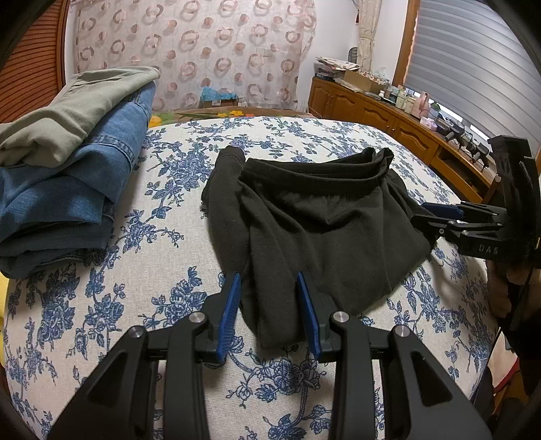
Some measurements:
Comparing the point at (177, 158) and the bed seen at (175, 210), the more distant object is the point at (177, 158).
Comparing the wooden cabinet seen at (382, 118) and the point at (420, 143), the more distant object is the wooden cabinet seen at (382, 118).
Comparing the point at (178, 100) and the point at (139, 257), the more distant object is the point at (178, 100).
Comparing the point at (118, 287) and the point at (206, 159), the more distant object is the point at (206, 159).
In camera coordinates, the point at (373, 60) has a depth of 54.9 in.
